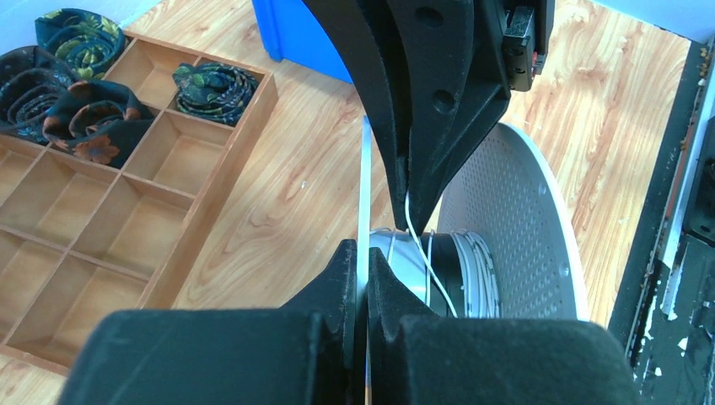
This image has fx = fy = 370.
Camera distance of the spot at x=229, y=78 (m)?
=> 0.401
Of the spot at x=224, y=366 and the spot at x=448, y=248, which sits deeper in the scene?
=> spot at x=448, y=248
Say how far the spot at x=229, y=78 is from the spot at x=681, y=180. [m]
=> 0.554
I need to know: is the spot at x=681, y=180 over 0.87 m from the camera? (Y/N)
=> N
